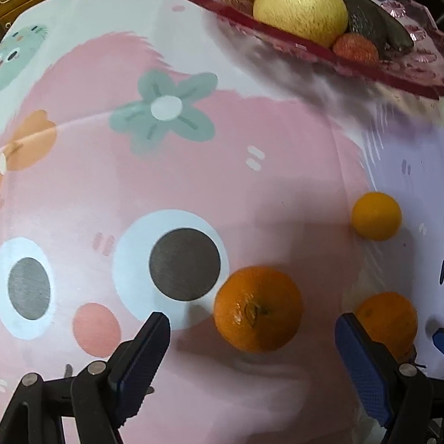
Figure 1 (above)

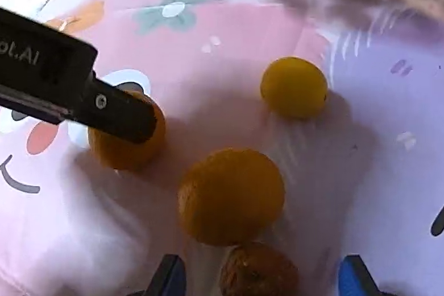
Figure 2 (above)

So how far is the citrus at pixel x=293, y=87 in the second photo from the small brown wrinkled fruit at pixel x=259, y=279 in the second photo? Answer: Close to 9.2 cm.
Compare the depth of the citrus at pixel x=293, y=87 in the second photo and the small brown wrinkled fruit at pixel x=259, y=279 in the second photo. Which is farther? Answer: The citrus is farther.
